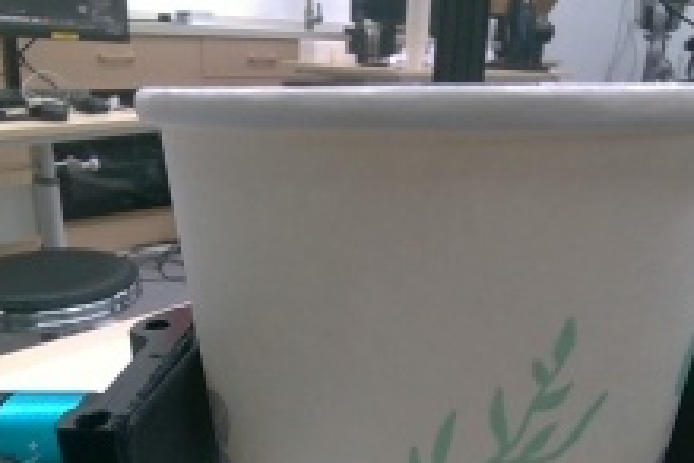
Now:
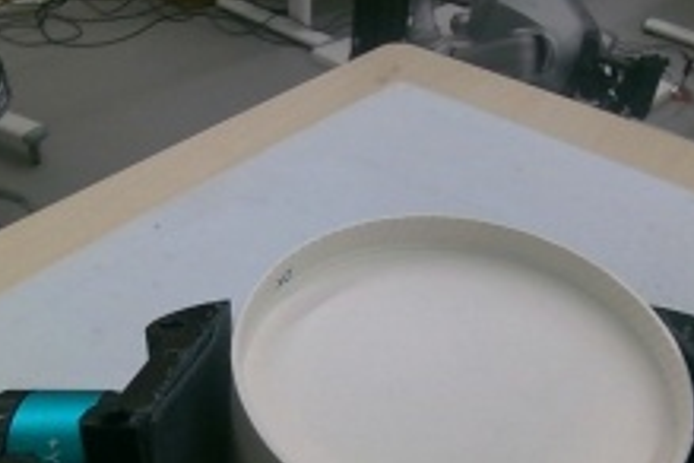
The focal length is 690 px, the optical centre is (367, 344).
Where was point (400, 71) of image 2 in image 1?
hidden
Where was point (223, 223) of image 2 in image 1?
hidden
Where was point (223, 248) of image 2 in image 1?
hidden
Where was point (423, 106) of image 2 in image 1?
hidden
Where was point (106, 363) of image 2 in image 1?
hidden
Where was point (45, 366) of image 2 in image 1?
hidden
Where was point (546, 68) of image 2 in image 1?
hidden
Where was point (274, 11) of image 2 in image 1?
hidden
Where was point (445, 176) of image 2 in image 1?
hidden
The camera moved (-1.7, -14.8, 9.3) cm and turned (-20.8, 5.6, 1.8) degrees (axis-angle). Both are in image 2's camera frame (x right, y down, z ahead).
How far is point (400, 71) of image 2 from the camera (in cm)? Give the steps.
Match in image 1: hidden, so can't triangulate
Depth by eye: about 60.2 cm
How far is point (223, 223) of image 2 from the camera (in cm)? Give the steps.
Match in image 1: hidden, so can't triangulate
Depth by eye: about 39.8 cm
